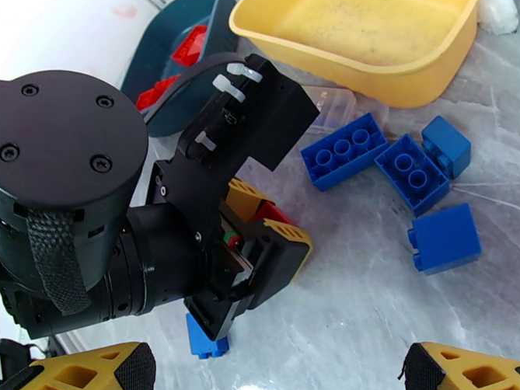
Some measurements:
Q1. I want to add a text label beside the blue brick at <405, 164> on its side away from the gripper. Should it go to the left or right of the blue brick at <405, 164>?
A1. Right.

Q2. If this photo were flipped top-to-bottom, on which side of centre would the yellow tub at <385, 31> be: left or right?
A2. Right.

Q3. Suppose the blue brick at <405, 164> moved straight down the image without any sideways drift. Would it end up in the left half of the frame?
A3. No.

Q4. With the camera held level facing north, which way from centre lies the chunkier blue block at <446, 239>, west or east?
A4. East.

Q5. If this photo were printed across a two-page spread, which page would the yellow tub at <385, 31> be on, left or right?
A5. Right.

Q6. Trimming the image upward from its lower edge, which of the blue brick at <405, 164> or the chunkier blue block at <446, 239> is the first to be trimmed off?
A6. The chunkier blue block.

